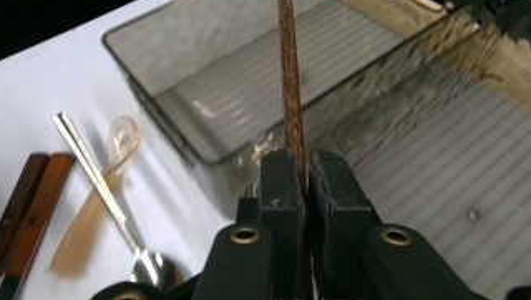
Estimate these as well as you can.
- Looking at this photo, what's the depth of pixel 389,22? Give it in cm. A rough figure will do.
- 36 cm
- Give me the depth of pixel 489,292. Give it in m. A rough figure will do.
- 0.21 m
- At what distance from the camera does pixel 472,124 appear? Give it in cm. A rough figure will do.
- 28 cm
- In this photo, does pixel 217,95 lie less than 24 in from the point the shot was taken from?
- Yes
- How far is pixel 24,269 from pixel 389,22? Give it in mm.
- 372 mm
